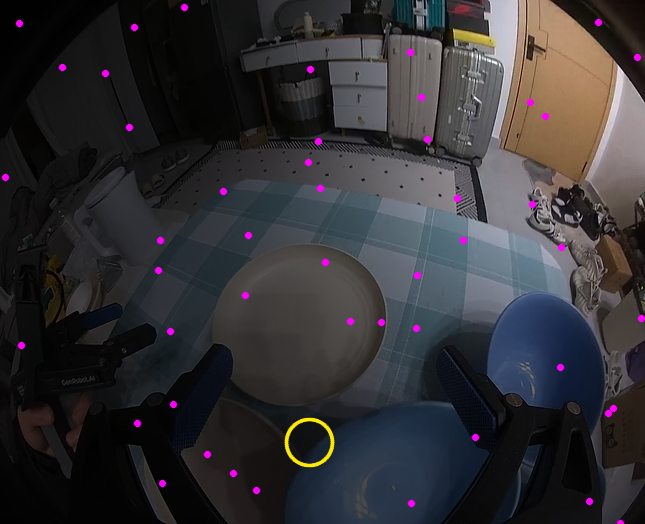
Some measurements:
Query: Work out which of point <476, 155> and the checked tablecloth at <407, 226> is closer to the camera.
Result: Between point <476, 155> and the checked tablecloth at <407, 226>, the one closer to the camera is the checked tablecloth at <407, 226>.
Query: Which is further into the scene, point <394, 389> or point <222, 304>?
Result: From the camera's viewpoint, the farther of point <394, 389> and point <222, 304> is point <222, 304>.
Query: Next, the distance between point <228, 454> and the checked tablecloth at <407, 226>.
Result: distance from point <228, 454> to the checked tablecloth at <407, 226> is roughly 16 in
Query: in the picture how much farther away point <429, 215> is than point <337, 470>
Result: Point <429, 215> is farther from the camera than point <337, 470> by 9 in.
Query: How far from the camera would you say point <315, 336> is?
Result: Point <315, 336> is at a depth of 11 in.
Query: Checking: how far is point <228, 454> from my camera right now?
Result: The camera is separated from point <228, 454> by 8 in.
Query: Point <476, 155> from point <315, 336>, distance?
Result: Between point <476, 155> and point <315, 336>, the distance is 68 in.
